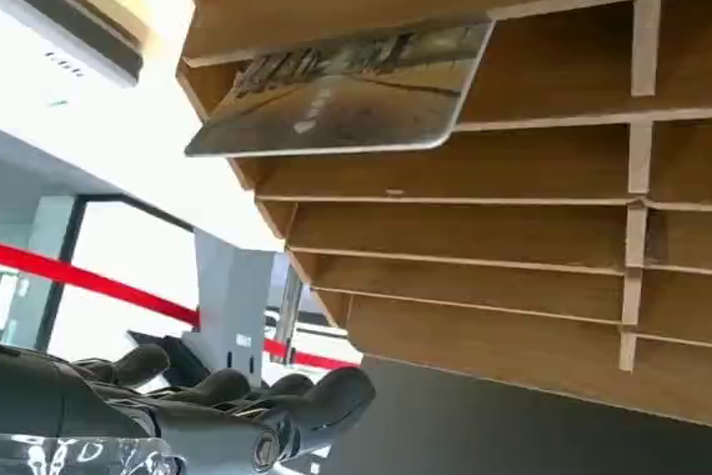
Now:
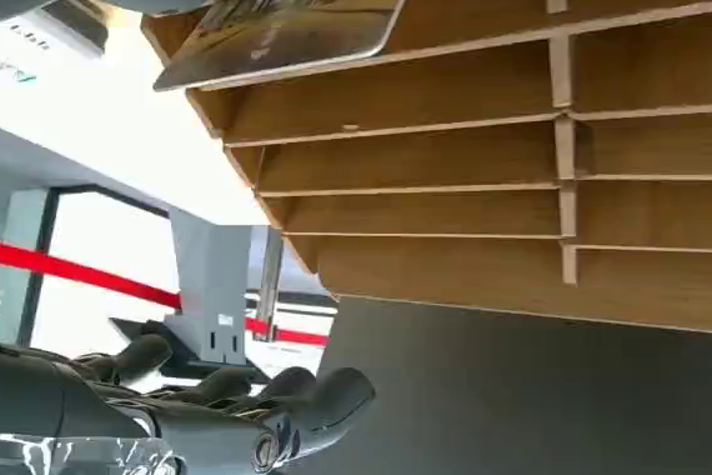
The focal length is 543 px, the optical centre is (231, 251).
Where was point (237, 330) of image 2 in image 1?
[255, 351]
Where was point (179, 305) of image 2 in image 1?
[197, 322]
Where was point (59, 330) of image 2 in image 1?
[77, 339]
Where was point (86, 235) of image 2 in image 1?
[110, 245]
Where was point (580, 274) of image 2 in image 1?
[638, 363]
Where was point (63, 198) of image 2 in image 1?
[89, 205]
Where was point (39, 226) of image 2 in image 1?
[64, 233]
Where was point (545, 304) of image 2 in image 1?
[595, 391]
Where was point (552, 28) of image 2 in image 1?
[634, 112]
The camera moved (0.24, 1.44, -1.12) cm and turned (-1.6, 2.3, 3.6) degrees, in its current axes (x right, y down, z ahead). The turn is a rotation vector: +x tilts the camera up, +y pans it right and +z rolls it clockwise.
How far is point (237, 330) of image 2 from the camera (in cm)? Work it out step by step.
In image 1: (255, 351)
Lens distortion: small
With the camera's turn undone = (255, 351) rotated by (1.6, -2.3, -3.6) degrees = (239, 334)
Parallax in y = 334 - 330 = 4 px, too small to triangulate
Estimated depth ≈ 164.3 cm
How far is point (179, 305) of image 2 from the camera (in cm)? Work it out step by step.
In image 1: (197, 322)
Lens distortion: small
With the camera's turn undone = (197, 322) rotated by (1.6, -2.3, -3.6) degrees = (179, 310)
Parallax in y = 310 - 305 = 5 px, too small to triangulate
Estimated depth ≈ 163.3 cm
